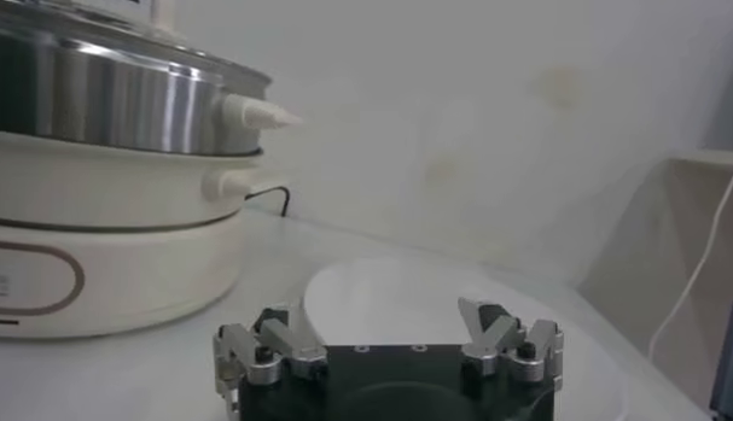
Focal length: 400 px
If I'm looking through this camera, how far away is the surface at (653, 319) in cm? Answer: The camera is 69.7 cm from the surface at (653, 319).
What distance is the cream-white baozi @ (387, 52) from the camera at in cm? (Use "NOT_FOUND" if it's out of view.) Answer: NOT_FOUND
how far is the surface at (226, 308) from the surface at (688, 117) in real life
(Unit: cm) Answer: My estimate is 74.5 cm.
